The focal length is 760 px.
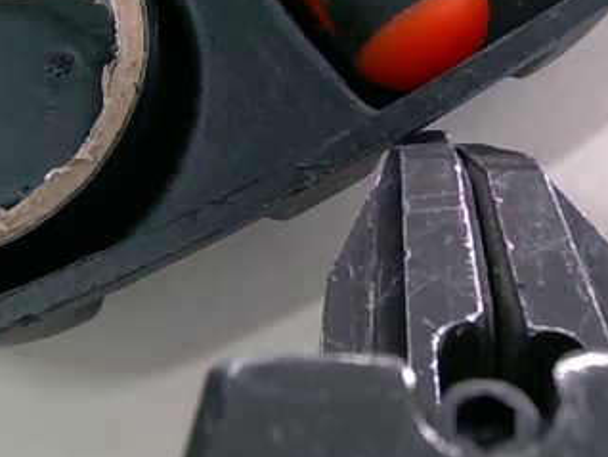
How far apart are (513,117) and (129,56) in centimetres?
5.6

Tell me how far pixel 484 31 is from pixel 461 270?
54 mm

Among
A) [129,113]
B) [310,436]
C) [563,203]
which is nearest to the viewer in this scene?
[310,436]

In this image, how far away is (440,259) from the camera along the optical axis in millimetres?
70

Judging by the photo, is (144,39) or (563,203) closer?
(563,203)

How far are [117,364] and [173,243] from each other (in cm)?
2.4

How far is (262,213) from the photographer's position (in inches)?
3.86

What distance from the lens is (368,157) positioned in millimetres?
100

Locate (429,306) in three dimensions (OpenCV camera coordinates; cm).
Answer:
(1.1, 0.7, 6.6)

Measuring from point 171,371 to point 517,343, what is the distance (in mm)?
58

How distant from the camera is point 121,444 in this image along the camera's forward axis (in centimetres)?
10.9

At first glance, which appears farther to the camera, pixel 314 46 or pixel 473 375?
pixel 314 46

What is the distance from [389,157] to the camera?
3.85 inches

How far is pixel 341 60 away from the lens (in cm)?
11.0

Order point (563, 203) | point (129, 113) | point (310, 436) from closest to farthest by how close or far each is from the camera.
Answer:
1. point (310, 436)
2. point (563, 203)
3. point (129, 113)

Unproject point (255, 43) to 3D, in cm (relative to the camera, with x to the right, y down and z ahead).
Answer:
(-0.6, -2.5, 10.3)

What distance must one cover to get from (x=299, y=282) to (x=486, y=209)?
0.039m

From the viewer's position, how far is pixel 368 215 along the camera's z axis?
86 mm

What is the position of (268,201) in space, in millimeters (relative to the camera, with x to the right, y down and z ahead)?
(-4, -4, 97)

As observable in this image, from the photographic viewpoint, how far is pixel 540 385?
0.216 feet

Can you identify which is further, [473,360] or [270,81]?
[270,81]

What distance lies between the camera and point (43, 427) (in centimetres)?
11.1
